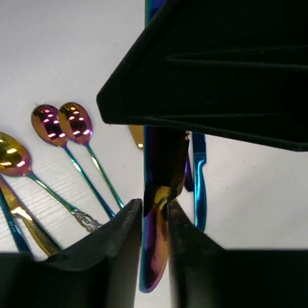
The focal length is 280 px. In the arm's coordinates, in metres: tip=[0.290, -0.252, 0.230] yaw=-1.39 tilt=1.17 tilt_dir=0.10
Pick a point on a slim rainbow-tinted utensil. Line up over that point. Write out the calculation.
Slim rainbow-tinted utensil: pixel (152, 257)
Going straight down, the gripper lands at: (154, 206)
Error right in the picture: about 0.000 m
Error up in the picture: about -0.026 m
Picture right, in the arm's axes = (cos(yaw), sin(yaw)) = (cos(-1.39), sin(-1.39)) = (0.180, -0.984)
Picture up, in the arm's axes = (-sin(yaw), cos(yaw)) = (0.984, 0.180)
Move = error right * picture right + error up * picture up = 0.000 * (0.180, -0.984) + (-0.026) * (0.984, 0.180) = (-0.026, -0.005) m
Target = tip + move = (0.290, -0.252) + (-0.026, -0.005) = (0.264, -0.257) m
Distance to move = sqrt((-0.026)^2 + (-0.005)^2) = 0.026 m
Lined up to begin with (within 0.02 m)? 0.026 >= 0.02, so no
